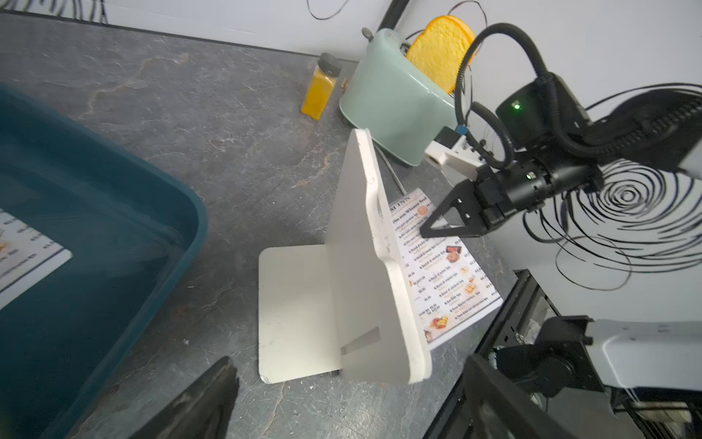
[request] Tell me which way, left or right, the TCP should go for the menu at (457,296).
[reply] Confirmed: right.
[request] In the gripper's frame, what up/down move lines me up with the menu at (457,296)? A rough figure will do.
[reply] The gripper should go 0.14 m down.
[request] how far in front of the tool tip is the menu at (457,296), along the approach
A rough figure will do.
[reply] Still 0.18 m.
